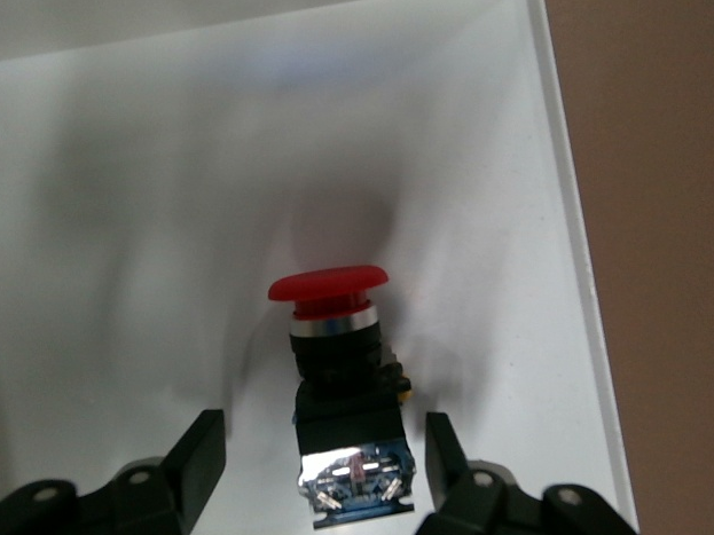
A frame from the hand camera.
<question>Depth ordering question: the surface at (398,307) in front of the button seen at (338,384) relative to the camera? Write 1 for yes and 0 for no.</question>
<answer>0</answer>
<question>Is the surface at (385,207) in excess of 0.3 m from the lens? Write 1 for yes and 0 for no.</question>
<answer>0</answer>
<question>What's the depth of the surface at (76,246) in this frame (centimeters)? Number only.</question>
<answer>16.1</answer>
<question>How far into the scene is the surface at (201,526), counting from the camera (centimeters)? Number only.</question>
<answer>16.3</answer>
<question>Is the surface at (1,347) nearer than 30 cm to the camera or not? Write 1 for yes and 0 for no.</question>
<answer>1</answer>
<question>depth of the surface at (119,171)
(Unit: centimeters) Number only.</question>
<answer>16.1</answer>
